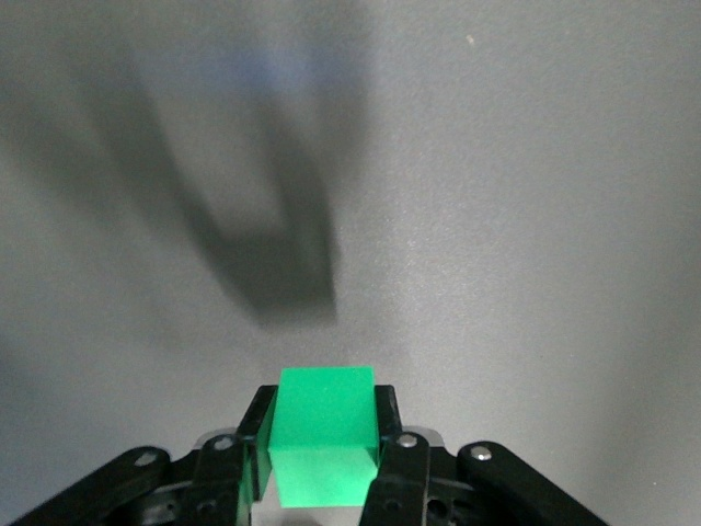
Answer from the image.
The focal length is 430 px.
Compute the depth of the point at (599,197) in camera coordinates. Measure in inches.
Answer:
6.9 inches.
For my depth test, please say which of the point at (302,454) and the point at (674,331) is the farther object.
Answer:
The point at (674,331).
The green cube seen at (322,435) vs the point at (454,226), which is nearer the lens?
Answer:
The green cube seen at (322,435).
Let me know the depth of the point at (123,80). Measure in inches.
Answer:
5.3 inches.
